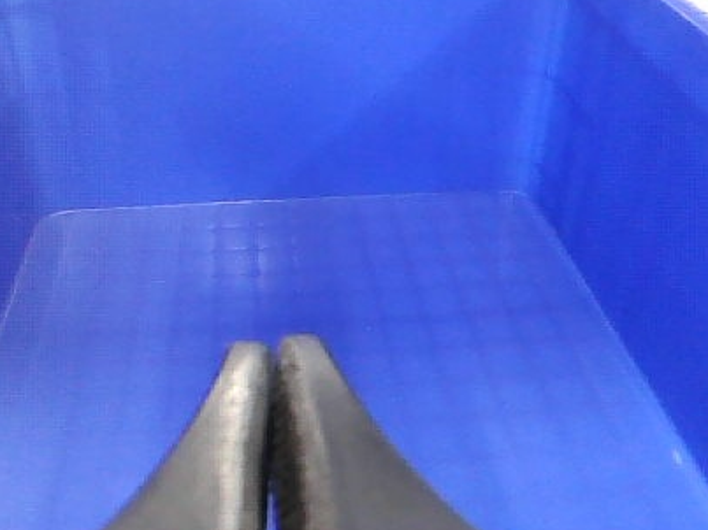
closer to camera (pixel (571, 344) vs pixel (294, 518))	pixel (294, 518)
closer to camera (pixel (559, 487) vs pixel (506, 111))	pixel (559, 487)
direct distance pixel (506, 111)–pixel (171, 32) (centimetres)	19.7
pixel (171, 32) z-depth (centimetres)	45.7
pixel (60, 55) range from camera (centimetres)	45.7
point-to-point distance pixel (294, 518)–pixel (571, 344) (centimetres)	34.1
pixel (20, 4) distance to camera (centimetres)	43.6
